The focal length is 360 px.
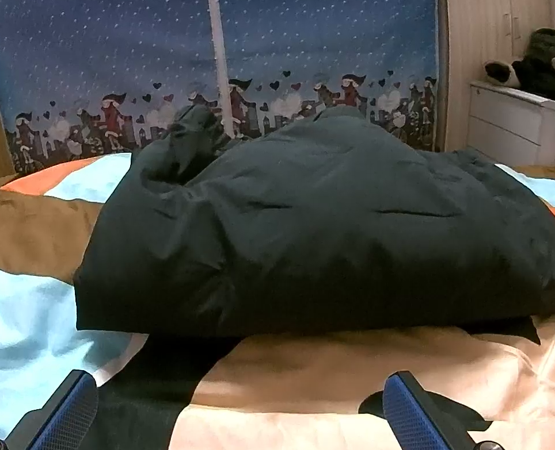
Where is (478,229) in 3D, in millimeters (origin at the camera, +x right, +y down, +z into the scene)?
(172, -2, 268)

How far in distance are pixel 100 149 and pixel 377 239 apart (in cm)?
102.3

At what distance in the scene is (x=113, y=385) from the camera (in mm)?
241

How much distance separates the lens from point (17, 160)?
39.66 inches

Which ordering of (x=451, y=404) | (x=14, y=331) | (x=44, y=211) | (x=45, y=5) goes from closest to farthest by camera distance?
(x=451, y=404) < (x=14, y=331) < (x=44, y=211) < (x=45, y=5)

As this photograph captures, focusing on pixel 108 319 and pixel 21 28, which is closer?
pixel 108 319

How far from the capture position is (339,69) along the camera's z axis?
3.397ft

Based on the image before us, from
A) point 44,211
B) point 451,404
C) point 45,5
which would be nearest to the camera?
point 451,404

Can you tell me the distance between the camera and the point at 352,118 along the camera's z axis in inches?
14.87

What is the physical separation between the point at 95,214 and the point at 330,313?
0.329 meters

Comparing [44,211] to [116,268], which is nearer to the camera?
[116,268]

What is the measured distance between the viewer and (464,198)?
0.965 ft

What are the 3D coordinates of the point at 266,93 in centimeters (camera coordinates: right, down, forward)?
(-2.4, -40.0, 102.0)

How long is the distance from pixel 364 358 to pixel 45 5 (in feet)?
4.050

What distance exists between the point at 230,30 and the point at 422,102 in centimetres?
71.8

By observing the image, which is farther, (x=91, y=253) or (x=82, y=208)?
(x=82, y=208)

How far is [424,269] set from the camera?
0.828 ft

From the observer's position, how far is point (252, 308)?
25.3 centimetres

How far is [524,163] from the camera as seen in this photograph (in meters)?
0.984

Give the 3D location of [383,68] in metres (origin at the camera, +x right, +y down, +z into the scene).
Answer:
(0.361, -0.529, 1.069)

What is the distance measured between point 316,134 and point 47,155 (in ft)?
3.453

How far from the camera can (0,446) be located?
5.0 cm

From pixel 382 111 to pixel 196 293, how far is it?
1076 millimetres
